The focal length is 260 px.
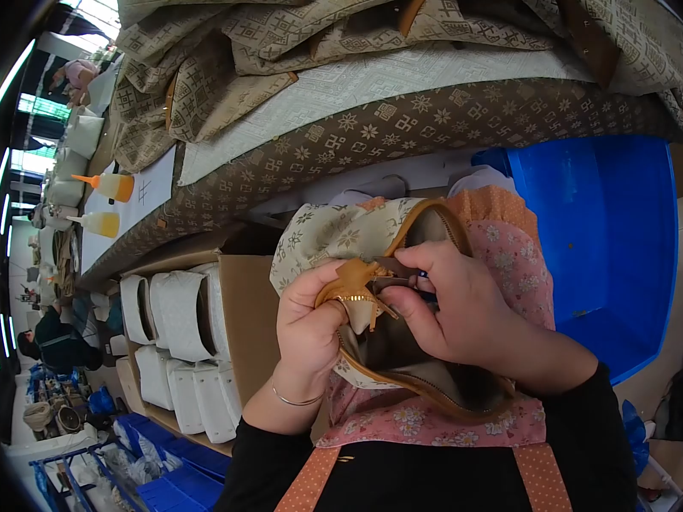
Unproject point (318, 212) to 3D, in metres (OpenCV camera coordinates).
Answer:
(-0.026, -0.048, 0.285)

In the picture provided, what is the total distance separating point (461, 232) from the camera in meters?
0.232

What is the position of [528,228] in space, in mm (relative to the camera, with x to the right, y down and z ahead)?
(298, -46, 341)

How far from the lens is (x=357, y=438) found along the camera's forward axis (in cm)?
19.8

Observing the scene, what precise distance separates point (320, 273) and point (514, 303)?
30.4 centimetres

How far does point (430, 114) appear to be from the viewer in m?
0.269

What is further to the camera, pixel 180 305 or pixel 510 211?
pixel 180 305

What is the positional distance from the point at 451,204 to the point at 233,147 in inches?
14.97

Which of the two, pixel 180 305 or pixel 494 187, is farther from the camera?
pixel 180 305

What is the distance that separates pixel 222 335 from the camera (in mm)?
616

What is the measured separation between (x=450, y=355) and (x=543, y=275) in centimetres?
30.0

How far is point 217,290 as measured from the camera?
62.5cm

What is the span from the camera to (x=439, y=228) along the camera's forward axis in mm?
243

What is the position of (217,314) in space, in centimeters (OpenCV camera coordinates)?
(-33.1, 15.1, 62.8)

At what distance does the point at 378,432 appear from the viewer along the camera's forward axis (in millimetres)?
197

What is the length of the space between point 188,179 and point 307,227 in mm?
279

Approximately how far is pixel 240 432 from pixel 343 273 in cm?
29.3

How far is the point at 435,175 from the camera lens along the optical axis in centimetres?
79.2

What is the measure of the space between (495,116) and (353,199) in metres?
0.300

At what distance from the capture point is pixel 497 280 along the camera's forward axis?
1.123ft
